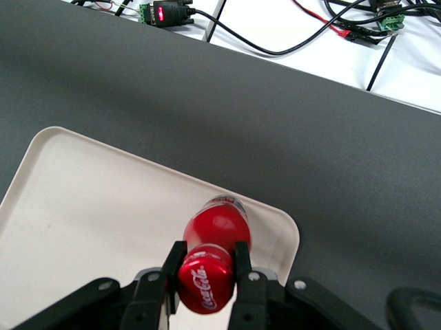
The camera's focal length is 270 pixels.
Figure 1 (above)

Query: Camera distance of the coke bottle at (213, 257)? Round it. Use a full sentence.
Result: From the lens, the coke bottle at (213, 257) is about 12 centimeters away.
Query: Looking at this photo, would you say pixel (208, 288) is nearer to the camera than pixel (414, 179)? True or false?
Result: true
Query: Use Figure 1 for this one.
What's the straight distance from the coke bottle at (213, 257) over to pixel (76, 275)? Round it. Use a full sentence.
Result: Measured point to point, the coke bottle at (213, 257) and pixel (76, 275) are 30 centimeters apart.
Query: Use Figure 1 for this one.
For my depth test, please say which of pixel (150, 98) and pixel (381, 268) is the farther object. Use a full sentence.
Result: Checking pixel (150, 98) against pixel (381, 268), the farther from the camera turns out to be pixel (150, 98).
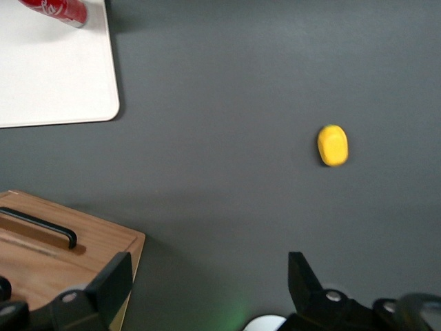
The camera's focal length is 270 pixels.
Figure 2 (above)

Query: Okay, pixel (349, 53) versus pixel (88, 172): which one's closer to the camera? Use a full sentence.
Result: Out of pixel (349, 53) and pixel (88, 172), closest to the camera is pixel (349, 53).
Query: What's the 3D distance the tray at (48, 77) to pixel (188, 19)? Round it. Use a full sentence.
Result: Measured point to point, the tray at (48, 77) and pixel (188, 19) are 32 centimeters apart.
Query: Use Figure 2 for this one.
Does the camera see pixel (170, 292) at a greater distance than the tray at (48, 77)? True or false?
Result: true
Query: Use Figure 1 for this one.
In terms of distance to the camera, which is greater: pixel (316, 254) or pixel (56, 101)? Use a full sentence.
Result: Of pixel (316, 254) and pixel (56, 101), the one sitting further away is pixel (56, 101).
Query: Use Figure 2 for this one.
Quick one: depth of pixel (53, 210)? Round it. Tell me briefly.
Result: By my estimate, pixel (53, 210) is 59 centimeters from the camera.
